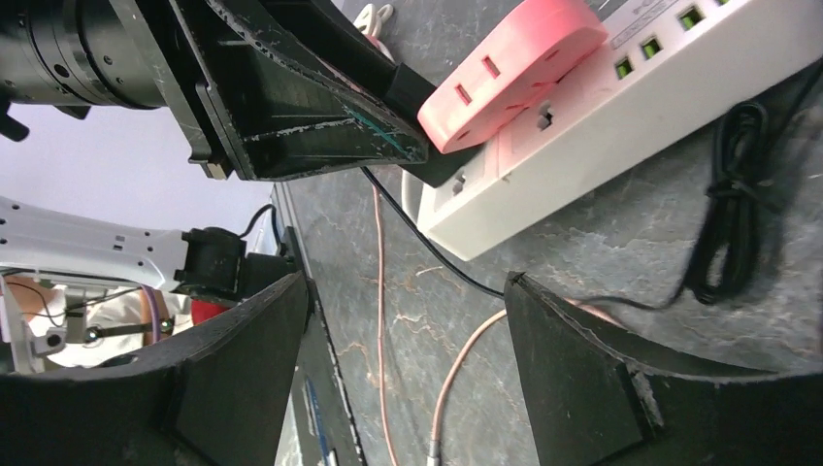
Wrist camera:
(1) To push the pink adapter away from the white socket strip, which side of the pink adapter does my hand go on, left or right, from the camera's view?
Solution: Right
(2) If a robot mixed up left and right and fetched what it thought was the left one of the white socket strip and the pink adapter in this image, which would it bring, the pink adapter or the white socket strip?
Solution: The white socket strip
